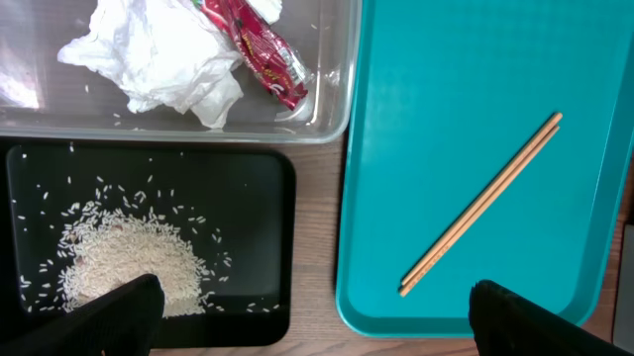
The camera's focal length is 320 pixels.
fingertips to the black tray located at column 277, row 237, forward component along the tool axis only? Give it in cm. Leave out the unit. 20
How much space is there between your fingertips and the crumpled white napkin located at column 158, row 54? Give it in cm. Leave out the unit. 23
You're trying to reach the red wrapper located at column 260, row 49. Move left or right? left
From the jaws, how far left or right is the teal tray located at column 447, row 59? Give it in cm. right: 13
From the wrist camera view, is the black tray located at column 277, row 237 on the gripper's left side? Yep.
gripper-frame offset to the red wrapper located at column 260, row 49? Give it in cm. left: 5, up: 5, forward: 21
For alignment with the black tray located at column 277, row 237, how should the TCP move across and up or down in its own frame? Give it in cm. left: 4, down: 12
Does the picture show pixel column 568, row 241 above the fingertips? Yep.
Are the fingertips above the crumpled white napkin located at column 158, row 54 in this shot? Nope.
